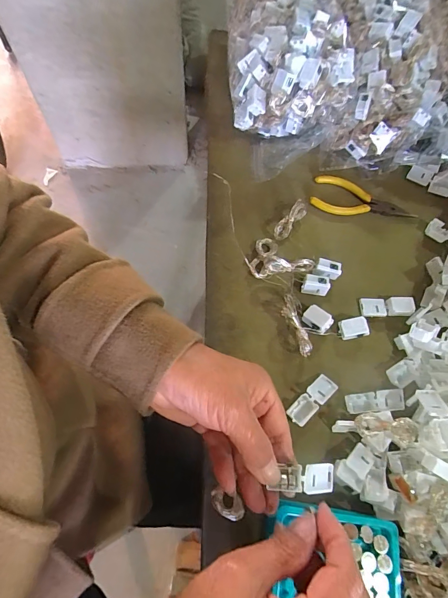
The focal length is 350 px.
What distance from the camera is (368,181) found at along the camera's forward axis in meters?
0.429

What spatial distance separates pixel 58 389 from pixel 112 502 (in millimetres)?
137

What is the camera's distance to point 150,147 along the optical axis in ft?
3.764

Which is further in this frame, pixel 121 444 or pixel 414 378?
pixel 121 444

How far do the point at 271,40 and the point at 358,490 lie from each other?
45.3 centimetres

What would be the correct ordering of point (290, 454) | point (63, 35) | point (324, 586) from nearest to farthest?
1. point (324, 586)
2. point (290, 454)
3. point (63, 35)

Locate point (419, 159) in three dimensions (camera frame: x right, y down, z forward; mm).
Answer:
(244, -173, 432)

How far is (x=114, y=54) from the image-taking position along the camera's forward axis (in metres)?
0.893

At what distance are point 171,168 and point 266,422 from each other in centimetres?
115.4

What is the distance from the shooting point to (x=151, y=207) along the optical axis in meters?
1.219

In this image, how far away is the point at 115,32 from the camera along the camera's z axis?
2.763 feet

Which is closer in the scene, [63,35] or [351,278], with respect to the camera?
[351,278]

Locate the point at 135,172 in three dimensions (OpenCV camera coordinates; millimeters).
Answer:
(-317, -450, 1241)

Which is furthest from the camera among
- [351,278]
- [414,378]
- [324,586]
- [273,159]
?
[273,159]

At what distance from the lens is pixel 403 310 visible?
0.359m

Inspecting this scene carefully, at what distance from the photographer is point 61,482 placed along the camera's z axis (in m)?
0.312

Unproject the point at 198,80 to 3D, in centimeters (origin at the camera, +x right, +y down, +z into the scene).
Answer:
(-9.5, -81.1, 128.8)

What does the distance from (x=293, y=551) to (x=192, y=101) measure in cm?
143.7

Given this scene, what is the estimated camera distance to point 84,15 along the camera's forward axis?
2.581 ft

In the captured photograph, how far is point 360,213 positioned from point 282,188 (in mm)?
96

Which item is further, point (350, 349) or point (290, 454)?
point (350, 349)

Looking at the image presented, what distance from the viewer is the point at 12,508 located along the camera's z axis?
186 millimetres

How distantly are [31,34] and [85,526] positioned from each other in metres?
1.059
